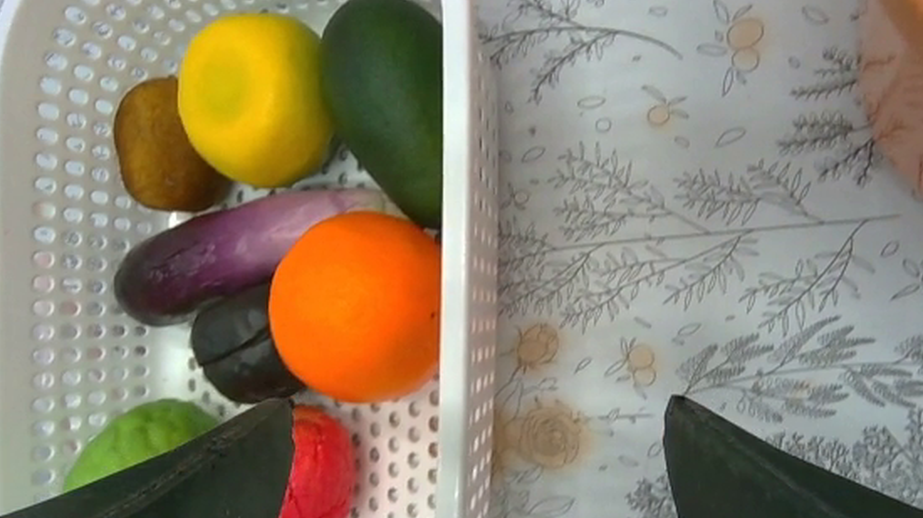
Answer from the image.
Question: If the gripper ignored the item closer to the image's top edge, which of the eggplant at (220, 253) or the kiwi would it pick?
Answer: The eggplant

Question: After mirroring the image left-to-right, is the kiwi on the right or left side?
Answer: Right

